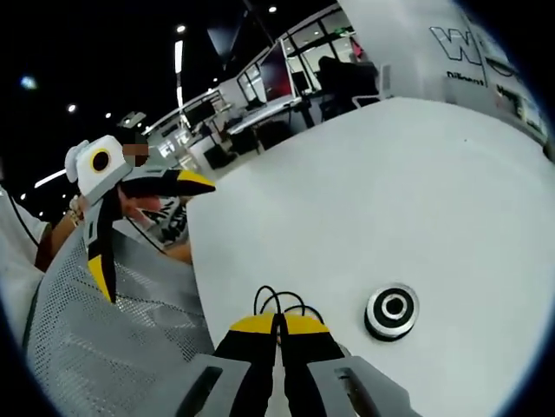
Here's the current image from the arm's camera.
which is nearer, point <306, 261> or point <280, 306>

point <280, 306>

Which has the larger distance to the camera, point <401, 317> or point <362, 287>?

point <362, 287>

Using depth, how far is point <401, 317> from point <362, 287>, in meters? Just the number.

0.051

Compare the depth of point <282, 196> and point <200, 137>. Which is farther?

point <200, 137>

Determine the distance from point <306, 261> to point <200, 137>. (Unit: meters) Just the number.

4.226

